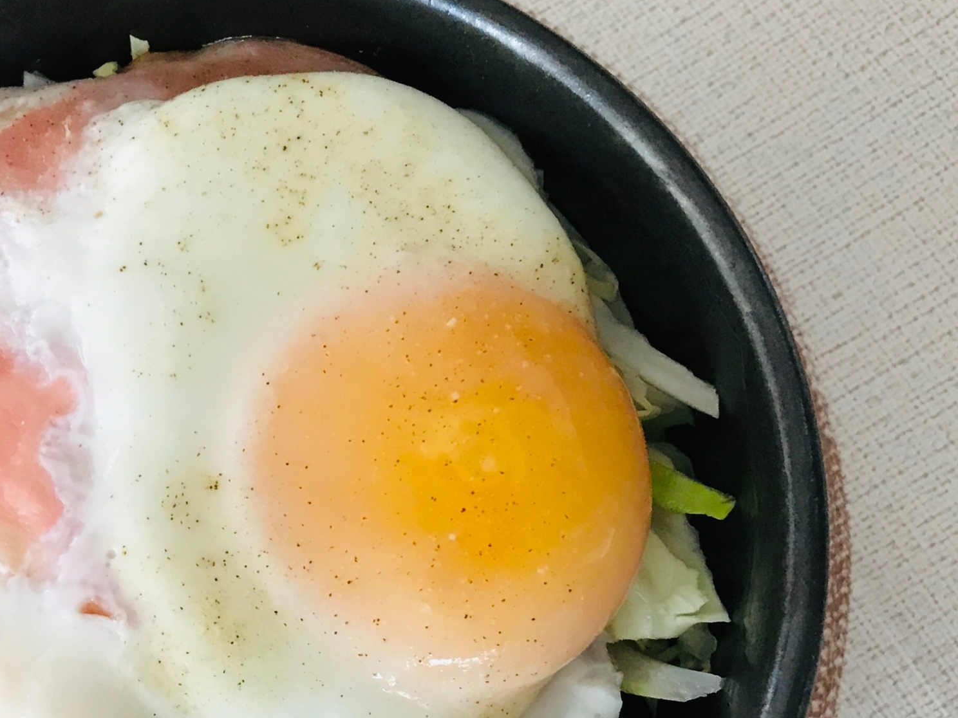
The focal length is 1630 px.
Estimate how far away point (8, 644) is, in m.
0.16
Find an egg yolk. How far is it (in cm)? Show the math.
Pixel: (453, 476)
Endpoints: (326, 318), (588, 642)
Apparent size = √((588 - 326)² + (642 - 318)²) = 417 px
Real size ≈ 4.1 cm
Depth = focal length · real size / apparent size = 1630 · 4.1 / 417 = 16.0 cm
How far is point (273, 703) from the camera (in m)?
0.16
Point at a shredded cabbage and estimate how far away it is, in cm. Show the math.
Pixel: (651, 363)
Endpoints: (591, 305), (720, 414)
Apparent size = √((720 - 591)² + (414 - 305)²) = 169 px
Real size ≈ 1.8 cm
Depth = focal length · real size / apparent size = 1630 · 1.8 / 169 = 17.4 cm
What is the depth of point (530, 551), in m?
0.16
